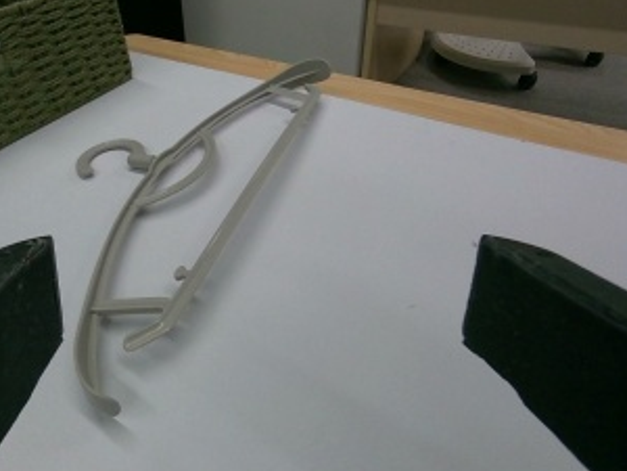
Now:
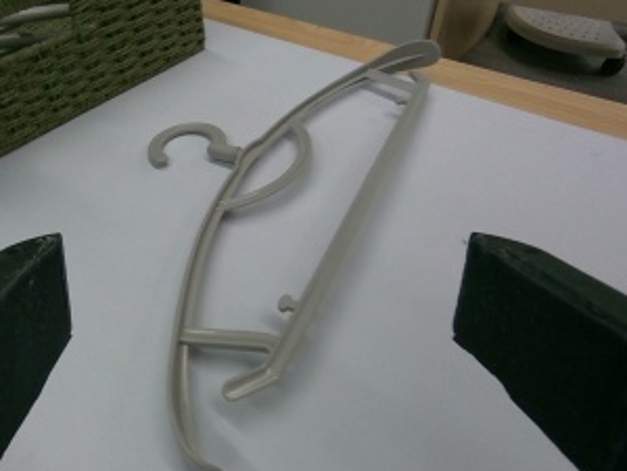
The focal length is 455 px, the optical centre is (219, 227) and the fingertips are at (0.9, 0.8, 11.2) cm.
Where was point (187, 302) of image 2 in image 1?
[99, 281]
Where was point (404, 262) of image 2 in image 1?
[289, 237]
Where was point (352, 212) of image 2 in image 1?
[241, 198]
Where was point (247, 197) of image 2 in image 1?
[157, 195]
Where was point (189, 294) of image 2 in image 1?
[101, 274]
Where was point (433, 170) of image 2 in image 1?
[320, 164]
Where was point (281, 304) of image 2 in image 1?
[176, 274]
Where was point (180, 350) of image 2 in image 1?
[90, 318]
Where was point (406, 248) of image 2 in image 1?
[292, 226]
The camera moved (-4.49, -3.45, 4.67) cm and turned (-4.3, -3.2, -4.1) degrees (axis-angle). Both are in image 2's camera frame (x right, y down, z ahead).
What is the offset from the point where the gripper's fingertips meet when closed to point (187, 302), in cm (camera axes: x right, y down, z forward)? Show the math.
Same point in image 1: (99, 281)
Lens distortion: small
Without the rotation = (99, 281) rotated by (4.3, 3.2, 4.1) degrees = (124, 239)
Parallax in x = 124 - 187 = -63 px
Pixels from centre = 124 - 219 = -95 px
Depth = (focal length * move right - pixels from centre * move ahead) / parallax = (455 * (-4.49) - (-95) * 4.67) / (-63) = (-2042.95 - (-443.65)) / (-63) = -1599.3 / (-63) = 25.4 cm
Right of the camera = (x - centre x) * depth / focal length = (187 - 219) * 25.4 / 455 = -1.8 cm
Down from the camera = (y - centre y) * depth / focal length = (302 - 227) * 25.4 / 455 = 4.2 cm
From the fingertips = (right, down, depth) - fingertips = (-1.8, 4.2, 25.4) - (0.9, 0.8, 11.2) = (-2.7, 3.4, 14.2) cm
Between the fingers? no
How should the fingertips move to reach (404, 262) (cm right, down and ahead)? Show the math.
Same point in image 1: (289, 237)
Lens distortion: small
Without the rotation = (289, 237) rotated by (4.3, 3.2, 4.1) degrees = (316, 209)
Parallax in x = 316 - 404 = -88 px
Pixels from centre = 316 - 219 = 97 px
Depth = (focal length * move right - pixels from centre * move ahead) / parallax = (455 * (-4.49) - 97 * 4.67) / (-88) = (-2042.95 - 452.99) / (-88) = -2495.94 / (-88) = 28.4 cm
Right of the camera = (x - centre x) * depth / focal length = (404 - 219) * 28.4 / 455 = 11.5 cm
Down from the camera = (y - centre y) * depth / focal length = (262 - 227) * 28.4 / 455 = 2.2 cm
From the fingertips = (right, down, depth) - fingertips = (11.5, 2.2, 28.4) - (0.9, 0.8, 11.2) = (10.6, 1.4, 17.2) cm
Between the fingers? no
